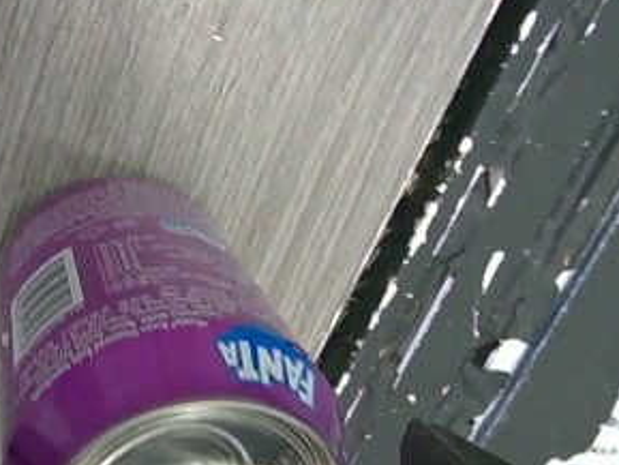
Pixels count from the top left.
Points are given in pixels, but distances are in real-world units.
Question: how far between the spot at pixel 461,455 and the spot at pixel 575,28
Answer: ~169 mm

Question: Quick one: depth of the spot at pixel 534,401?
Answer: The camera is 299 mm from the spot at pixel 534,401.

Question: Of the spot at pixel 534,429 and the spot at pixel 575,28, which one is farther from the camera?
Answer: It's the spot at pixel 534,429.

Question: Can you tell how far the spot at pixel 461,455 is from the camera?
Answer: 125 mm or so.

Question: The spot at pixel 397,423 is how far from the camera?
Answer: Depth: 285 mm.

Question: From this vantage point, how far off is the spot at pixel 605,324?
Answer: It's about 297 mm away.

